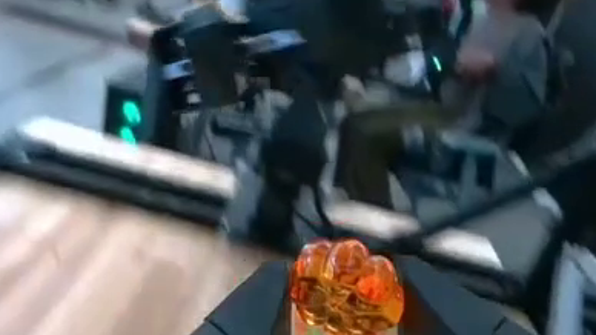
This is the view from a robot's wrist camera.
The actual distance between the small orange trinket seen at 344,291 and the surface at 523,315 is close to 0.637 m.
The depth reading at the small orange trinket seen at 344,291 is 0.096 m.
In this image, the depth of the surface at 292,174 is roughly 0.603 m.
